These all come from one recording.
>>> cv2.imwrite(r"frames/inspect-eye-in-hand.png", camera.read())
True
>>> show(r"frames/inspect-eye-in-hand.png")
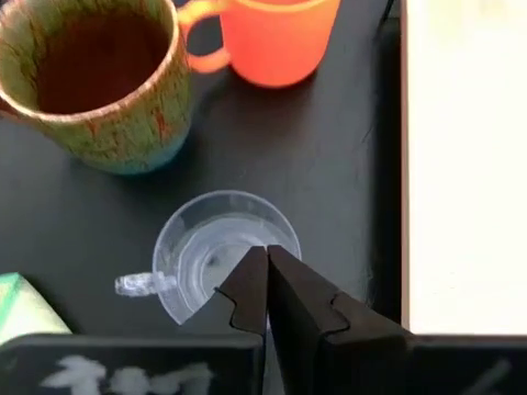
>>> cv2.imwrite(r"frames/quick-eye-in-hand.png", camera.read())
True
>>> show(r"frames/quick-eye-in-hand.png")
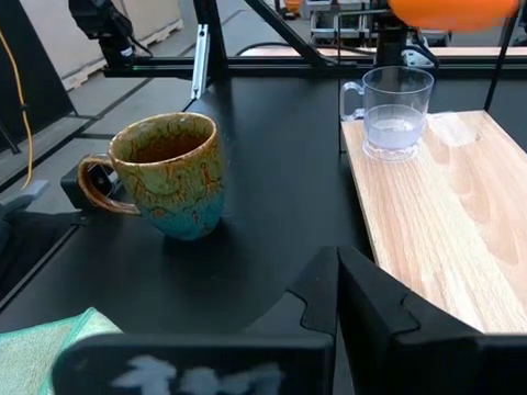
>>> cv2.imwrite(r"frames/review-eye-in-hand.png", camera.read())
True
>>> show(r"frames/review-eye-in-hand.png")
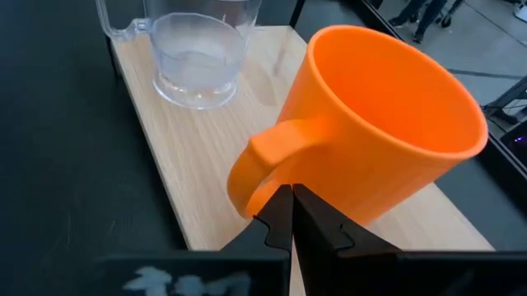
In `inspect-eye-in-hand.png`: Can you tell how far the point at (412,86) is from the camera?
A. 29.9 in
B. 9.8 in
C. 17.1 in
B. 9.8 in
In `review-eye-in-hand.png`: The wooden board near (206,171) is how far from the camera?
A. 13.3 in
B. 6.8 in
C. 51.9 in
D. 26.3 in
B. 6.8 in
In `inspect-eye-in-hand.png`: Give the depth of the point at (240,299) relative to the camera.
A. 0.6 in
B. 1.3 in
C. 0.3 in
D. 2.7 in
D. 2.7 in
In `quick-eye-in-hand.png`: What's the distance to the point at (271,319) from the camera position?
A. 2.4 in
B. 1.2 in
A. 2.4 in
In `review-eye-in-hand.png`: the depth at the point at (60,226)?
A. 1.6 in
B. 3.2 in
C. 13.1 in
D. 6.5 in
D. 6.5 in
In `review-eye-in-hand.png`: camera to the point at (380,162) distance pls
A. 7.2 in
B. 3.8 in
B. 3.8 in
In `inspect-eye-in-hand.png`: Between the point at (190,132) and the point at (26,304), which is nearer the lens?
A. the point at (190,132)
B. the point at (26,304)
B. the point at (26,304)
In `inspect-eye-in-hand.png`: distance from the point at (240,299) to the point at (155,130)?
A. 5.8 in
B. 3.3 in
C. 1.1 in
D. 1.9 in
A. 5.8 in
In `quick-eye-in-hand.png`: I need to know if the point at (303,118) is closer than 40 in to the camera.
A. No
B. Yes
B. Yes
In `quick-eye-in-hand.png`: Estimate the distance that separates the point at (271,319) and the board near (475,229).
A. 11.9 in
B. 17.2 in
A. 11.9 in
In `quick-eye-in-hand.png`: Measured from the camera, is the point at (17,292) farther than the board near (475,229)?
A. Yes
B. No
A. Yes
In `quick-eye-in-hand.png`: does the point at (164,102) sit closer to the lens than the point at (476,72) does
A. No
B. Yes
A. No
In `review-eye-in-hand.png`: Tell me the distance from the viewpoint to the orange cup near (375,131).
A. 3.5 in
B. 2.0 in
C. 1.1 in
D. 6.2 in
A. 3.5 in
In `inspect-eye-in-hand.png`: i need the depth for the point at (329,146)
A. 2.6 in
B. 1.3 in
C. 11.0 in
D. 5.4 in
C. 11.0 in
